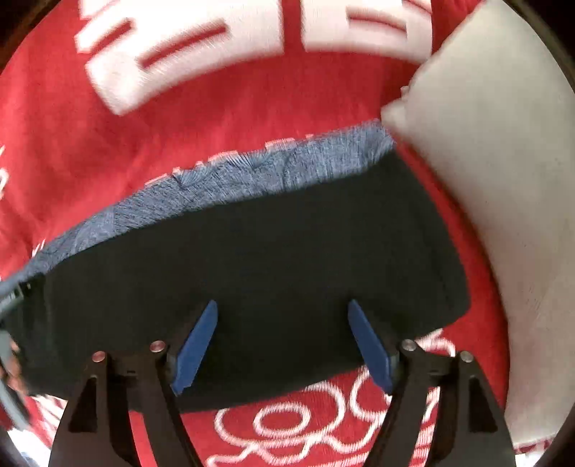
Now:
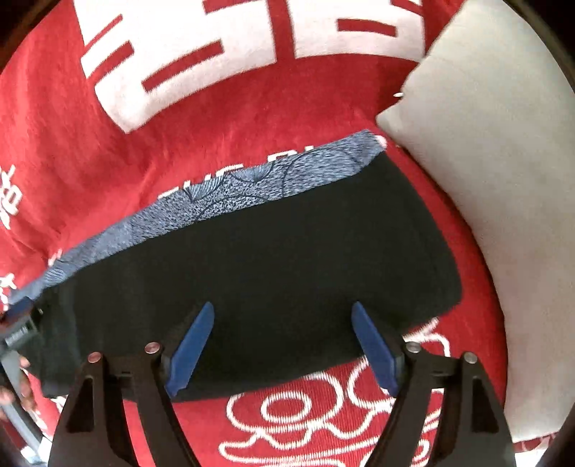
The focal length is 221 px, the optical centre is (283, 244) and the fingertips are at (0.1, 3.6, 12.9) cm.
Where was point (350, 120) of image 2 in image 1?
[353, 116]
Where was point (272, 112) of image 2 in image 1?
[273, 102]
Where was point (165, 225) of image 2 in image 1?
[150, 213]
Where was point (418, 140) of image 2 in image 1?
[426, 137]
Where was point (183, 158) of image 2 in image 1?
[175, 145]
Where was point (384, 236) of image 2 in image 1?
[394, 239]
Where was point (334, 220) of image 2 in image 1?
[340, 218]
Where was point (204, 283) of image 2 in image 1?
[200, 277]
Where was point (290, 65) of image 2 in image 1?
[295, 54]
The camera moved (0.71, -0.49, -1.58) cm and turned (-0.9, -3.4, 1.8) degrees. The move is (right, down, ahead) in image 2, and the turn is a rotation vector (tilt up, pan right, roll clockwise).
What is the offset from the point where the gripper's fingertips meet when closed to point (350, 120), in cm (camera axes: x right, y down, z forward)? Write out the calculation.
Match in image 1: (353, 116)
Lens distortion: too large to triangulate
Depth by eye ≈ 18.8 cm
Right of the camera ≈ 6.6 cm
Down from the camera ≈ -12.4 cm
Offset = (right, down, depth) - fingertips = (6.6, -12.4, 18.8) - (0.1, 3.6, 12.9) = (6.5, -16.0, 5.9) cm
Between the fingers? no
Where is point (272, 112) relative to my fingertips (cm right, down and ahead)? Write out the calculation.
Match in image 1: (273, 102)
Lens distortion: too large to triangulate
Depth by eye ≈ 17.7 cm
Right of the camera ≈ -1.0 cm
Down from the camera ≈ -12.2 cm
Offset = (right, down, depth) - fingertips = (-1.0, -12.2, 17.7) - (0.1, 3.6, 12.9) = (-1.1, -15.8, 4.8) cm
Between the fingers? no
